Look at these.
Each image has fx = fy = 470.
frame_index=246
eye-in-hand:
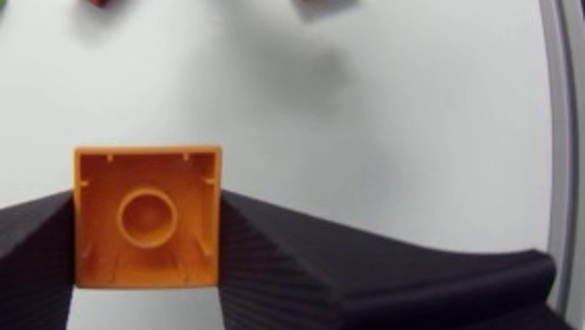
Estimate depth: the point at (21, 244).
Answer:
About 5.9 centimetres.
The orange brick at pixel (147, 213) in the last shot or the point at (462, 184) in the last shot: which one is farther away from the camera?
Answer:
The point at (462, 184) in the last shot.
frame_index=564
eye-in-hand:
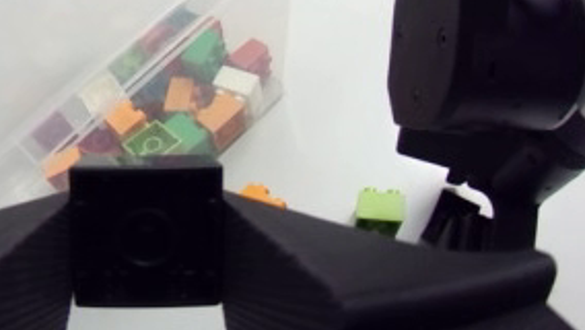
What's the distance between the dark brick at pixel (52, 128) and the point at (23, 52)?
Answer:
About 18.7 centimetres.
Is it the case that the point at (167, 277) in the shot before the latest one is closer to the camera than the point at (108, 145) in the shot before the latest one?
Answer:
Yes.
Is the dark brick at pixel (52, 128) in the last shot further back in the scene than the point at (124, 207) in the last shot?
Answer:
Yes.
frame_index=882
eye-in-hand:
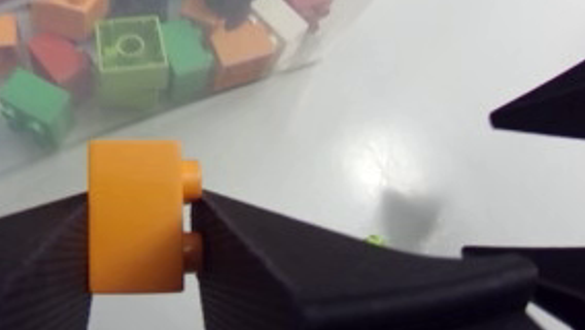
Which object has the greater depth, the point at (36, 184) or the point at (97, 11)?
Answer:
The point at (36, 184).
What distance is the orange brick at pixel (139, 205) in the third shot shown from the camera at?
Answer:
About 8.7 centimetres.
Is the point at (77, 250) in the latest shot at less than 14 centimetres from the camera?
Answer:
Yes.
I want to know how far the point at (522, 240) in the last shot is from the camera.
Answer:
About 29.6 centimetres.
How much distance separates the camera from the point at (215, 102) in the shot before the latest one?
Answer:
About 29.9 centimetres.
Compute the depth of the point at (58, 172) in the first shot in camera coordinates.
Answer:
About 19.6 centimetres.
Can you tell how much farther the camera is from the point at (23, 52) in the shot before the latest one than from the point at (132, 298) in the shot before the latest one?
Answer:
About 21.0 centimetres.
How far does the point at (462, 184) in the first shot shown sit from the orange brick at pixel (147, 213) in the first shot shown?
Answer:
About 16.1 centimetres.
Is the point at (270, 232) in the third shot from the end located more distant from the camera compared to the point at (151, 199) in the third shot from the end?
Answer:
No.
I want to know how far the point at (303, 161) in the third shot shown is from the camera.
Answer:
About 26.3 centimetres.
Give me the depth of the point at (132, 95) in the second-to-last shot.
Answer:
About 22.0 centimetres.
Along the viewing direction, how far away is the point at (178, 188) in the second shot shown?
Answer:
About 9.6 centimetres.
